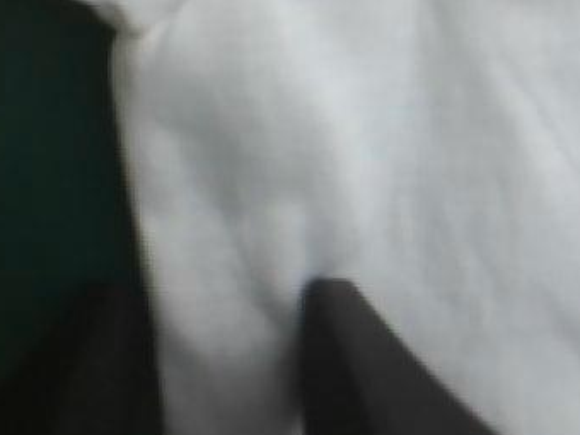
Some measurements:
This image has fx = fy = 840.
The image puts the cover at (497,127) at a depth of 11.5 cm.
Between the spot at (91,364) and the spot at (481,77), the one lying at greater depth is the spot at (481,77).
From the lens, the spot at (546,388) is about 13.1 cm away.
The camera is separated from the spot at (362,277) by 11.8 cm.
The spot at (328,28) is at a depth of 10.6 cm.
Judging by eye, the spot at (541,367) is 13.0 cm from the camera.
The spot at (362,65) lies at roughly 10.9 cm from the camera.
